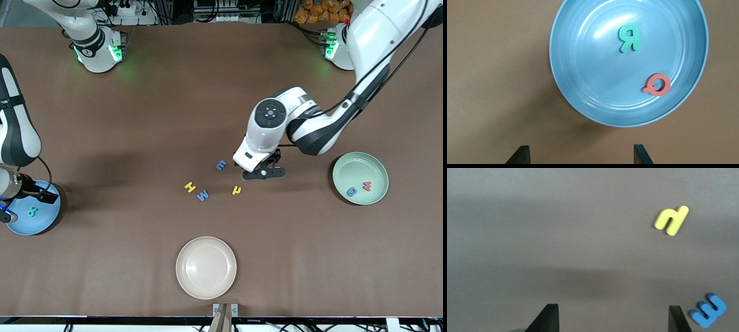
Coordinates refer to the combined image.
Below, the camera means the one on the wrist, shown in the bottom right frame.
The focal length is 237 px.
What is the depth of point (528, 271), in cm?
25.6
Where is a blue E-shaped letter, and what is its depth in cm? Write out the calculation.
Location: (707, 309)
Edges: (695, 322), (721, 298)
Apparent span = √((721 − 695)² + (322 − 298)²) = 35 px
Physical span ≈ 3.8 cm
Distance from the camera = focal length × physical span / apparent span = 237 × 3.8 / 35 = 25.7 cm
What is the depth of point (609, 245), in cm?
25.3
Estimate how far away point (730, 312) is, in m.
0.268
